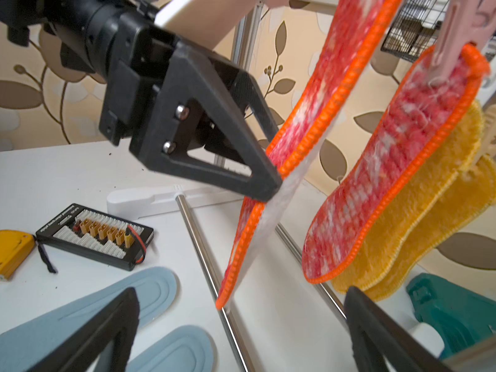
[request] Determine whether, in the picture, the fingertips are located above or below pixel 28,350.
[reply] The fingertips appear above pixel 28,350 in the picture.
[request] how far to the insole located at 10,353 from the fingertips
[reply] approx 290 millimetres
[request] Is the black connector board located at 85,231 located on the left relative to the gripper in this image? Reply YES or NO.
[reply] YES.
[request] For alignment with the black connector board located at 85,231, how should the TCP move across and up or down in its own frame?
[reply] It's 242 millimetres left and 119 millimetres down in the gripper's frame.
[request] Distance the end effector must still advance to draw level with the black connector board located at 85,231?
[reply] Estimated 191 millimetres.
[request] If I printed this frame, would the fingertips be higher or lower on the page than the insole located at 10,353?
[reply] The fingertips are higher in the frame.
